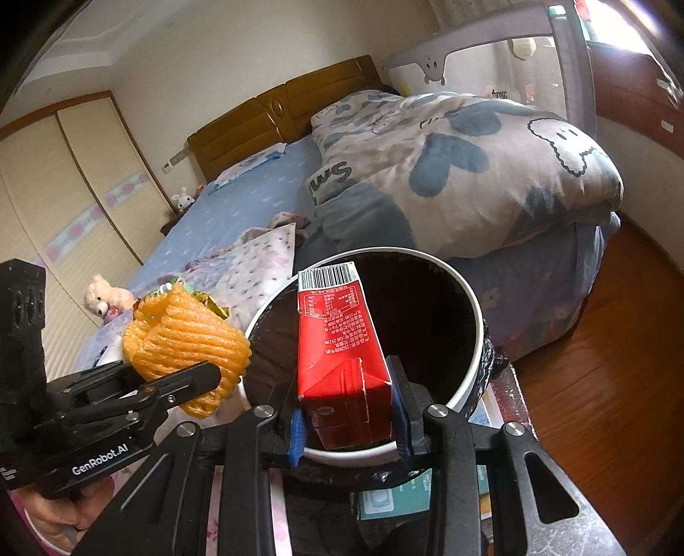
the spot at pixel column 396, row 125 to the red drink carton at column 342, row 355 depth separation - 56.1 cm
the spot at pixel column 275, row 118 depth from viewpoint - 180.1 cm
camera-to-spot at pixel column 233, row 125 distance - 178.3 cm
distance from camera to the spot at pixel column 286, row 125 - 185.3 cm
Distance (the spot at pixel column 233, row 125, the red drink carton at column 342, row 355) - 245.3 cm
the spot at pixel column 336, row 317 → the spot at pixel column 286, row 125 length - 230.8 cm
